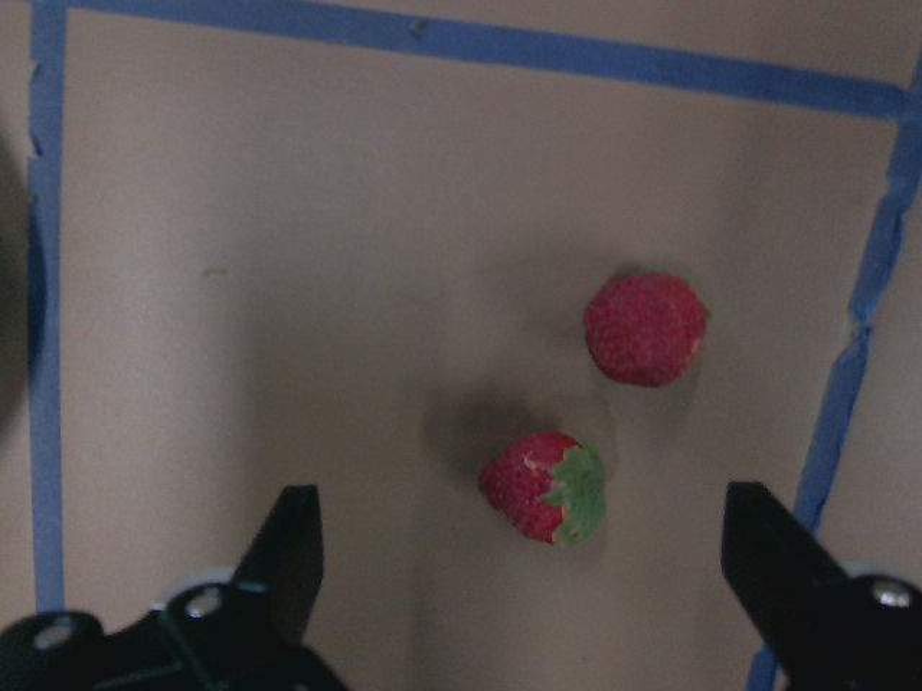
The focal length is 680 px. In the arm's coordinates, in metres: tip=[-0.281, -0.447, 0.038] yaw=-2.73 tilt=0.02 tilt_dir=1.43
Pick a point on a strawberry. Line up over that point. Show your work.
Strawberry: pixel (545, 481)
Going straight down, the gripper lands at: (518, 468)
Offset right in the picture ≈ 0.007 m
Offset up in the picture ≈ -0.002 m
Picture right, in the arm's axes = (cos(yaw), sin(yaw)) = (cos(-2.73), sin(-2.73)) = (-0.916, -0.400)
Picture up, in the arm's axes = (-sin(yaw), cos(yaw)) = (0.400, -0.916)
Move = offset right × picture right + offset up × picture up = 0.007 × (-0.916, -0.400) + (-0.002) × (0.400, -0.916) = (-0.007, -0.001) m
Target = tip + move = (-0.281, -0.447) + (-0.007, -0.001) = (-0.288, -0.448) m
Length of the move = √((-0.007)² + (-0.001)²) = 0.007 m
Lined up to begin with (within 0.02 m)? 0.007 < 0.02, so yes
